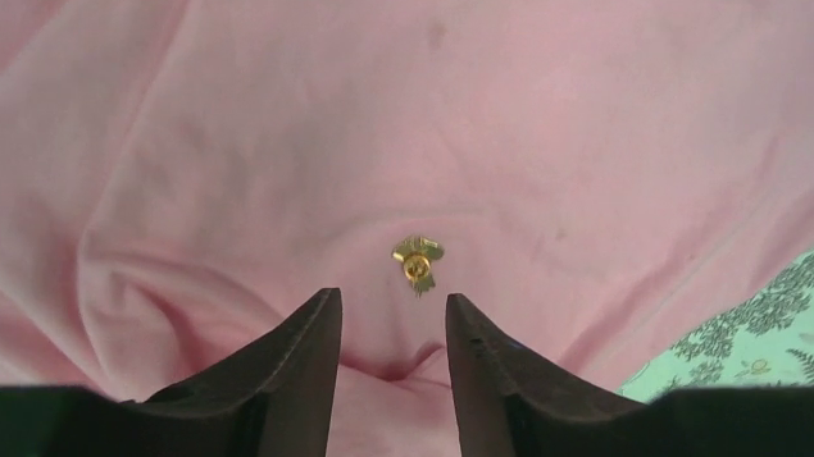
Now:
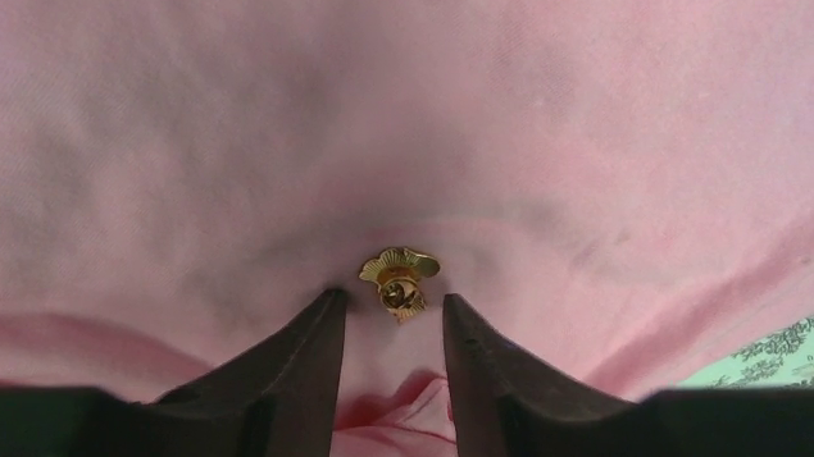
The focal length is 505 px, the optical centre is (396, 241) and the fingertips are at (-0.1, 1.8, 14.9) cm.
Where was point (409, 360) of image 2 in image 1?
[425, 328]
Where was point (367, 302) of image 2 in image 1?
[396, 276]
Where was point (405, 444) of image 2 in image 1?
[419, 389]
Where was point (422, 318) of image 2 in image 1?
[433, 292]
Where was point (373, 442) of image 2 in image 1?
[395, 386]
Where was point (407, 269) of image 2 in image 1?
[422, 253]
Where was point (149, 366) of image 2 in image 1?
[245, 309]
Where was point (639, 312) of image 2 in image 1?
[588, 301]
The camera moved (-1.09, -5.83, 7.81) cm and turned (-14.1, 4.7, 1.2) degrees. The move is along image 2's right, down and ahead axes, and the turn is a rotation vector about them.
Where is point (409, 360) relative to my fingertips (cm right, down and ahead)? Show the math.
Match in image 1: (425, 328)
Lens distortion: small
Without the rotation = (425, 328) rotated by (14.1, -4.7, -1.2) degrees = (384, 203)
Disparity in y = 203 - 360 = -157 px
Pixels from centre = 203 - 241 = -38 px
Depth = (focal length * move down - pixels from centre * move ahead) / disparity = (505 * (-5.83) - (-38) * 7.81) / (-157) = (-2944.15 - (-296.78)) / (-157) = -2647.37 / (-157) = 16.9 cm
Right of the camera = (x - centre x) * depth / focal length = (409 - 396) * 16.9 / 505 = 0.4 cm
Down from the camera = (y - centre y) * depth / focal length = (360 - 241) * 16.9 / 505 = 4.0 cm
From the fingertips = (right, down, depth) - fingertips = (0.4, 4.0, 16.9) - (-0.1, 1.8, 14.9) = (0.5, 2.2, 2.0) cm
Would the fingertips close on that exact spot? no
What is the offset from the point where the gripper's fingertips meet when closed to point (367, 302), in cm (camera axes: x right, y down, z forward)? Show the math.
Match in image 1: (396, 276)
Lens distortion: small
Without the rotation = (396, 276) rotated by (14.1, -4.7, -1.2) degrees = (353, 151)
Disparity in y = 151 - 302 = -151 px
Pixels from centre = 151 - 241 = -90 px
Depth = (focal length * move down - pixels from centre * move ahead) / disparity = (505 * (-5.83) - (-90) * 7.81) / (-151) = (-2944.15 - (-702.9)) / (-151) = -2241.25 / (-151) = 14.8 cm
Right of the camera = (x - centre x) * depth / focal length = (367 - 396) * 14.8 / 505 = -0.8 cm
Down from the camera = (y - centre y) * depth / focal length = (302 - 241) * 14.8 / 505 = 1.8 cm
From the fingertips = (right, down, depth) - fingertips = (-0.8, 1.8, 14.8) - (-0.1, 1.8, 14.9) = (-0.7, 0.0, -0.1) cm
Would the fingertips close on that exact spot? yes
